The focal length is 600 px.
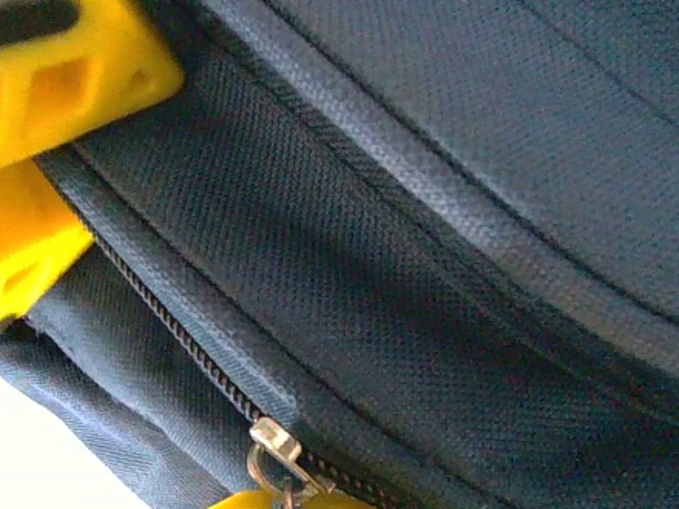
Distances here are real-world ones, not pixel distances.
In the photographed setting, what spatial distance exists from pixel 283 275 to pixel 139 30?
0.036 metres

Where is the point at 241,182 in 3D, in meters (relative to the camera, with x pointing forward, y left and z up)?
(0.086, 0.014, 0.010)

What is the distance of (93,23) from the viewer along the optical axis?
0.066 m

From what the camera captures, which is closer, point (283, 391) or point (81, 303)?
point (283, 391)

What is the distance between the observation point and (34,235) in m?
0.092

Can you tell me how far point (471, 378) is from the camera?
8.4 cm

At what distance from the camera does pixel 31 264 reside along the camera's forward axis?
96 mm

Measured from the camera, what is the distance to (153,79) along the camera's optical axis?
0.267ft

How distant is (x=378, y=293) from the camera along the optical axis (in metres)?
0.085

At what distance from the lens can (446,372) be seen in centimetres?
8.3

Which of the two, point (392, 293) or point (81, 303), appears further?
point (81, 303)

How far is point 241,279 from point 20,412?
0.550 feet

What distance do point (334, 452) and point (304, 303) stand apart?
0.021 metres

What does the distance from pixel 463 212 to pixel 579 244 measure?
0.014 meters

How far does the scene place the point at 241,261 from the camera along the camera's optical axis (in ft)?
0.273

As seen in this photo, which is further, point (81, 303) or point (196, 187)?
point (81, 303)

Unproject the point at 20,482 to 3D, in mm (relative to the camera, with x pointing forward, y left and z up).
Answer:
(200, 114, -81)

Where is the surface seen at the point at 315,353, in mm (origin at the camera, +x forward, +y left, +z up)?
(81, 3, -14)

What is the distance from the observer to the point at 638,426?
8.8 cm

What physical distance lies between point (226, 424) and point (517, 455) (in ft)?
0.163
